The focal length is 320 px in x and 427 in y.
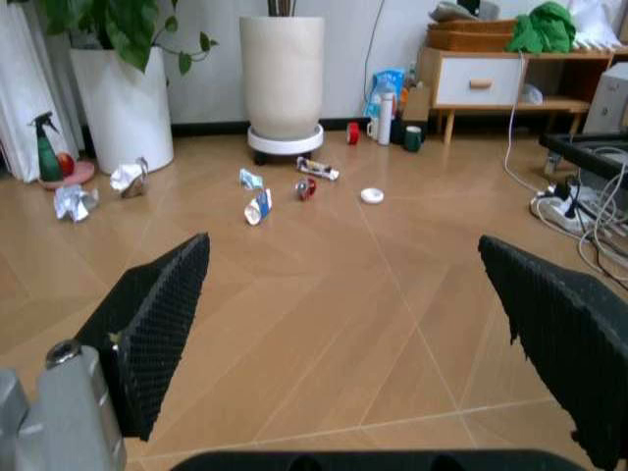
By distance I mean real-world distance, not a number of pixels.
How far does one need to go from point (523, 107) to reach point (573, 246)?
973 mm

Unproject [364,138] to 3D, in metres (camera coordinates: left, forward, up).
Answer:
(-0.328, 1.909, 0.442)

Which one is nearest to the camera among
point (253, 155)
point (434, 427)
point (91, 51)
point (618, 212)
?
point (434, 427)

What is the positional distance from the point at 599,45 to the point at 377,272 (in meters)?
1.852

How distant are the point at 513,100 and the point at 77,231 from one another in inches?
84.82

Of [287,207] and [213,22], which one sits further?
[213,22]

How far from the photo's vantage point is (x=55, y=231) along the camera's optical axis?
1.096 m

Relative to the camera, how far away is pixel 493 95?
1.741 metres

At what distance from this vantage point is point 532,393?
0.657 m

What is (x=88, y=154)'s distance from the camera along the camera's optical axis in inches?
65.82

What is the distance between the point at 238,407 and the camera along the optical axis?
2.047ft

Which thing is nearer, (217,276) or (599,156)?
(217,276)

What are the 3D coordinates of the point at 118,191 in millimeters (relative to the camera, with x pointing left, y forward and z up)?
(820, 1333, 141)

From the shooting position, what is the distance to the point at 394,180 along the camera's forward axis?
1.462m

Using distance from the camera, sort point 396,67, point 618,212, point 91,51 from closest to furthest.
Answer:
point 618,212 < point 91,51 < point 396,67

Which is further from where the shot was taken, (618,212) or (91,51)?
(91,51)

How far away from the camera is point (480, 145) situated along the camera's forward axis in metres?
1.843

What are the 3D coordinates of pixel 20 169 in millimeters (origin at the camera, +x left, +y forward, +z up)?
(1263, 1353, 217)

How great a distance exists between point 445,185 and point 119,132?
1475 millimetres

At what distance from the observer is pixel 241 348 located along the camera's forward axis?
2.395 feet

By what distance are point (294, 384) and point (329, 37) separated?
1628mm

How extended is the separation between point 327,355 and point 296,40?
1042 mm

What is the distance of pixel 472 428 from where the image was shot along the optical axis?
0.600m
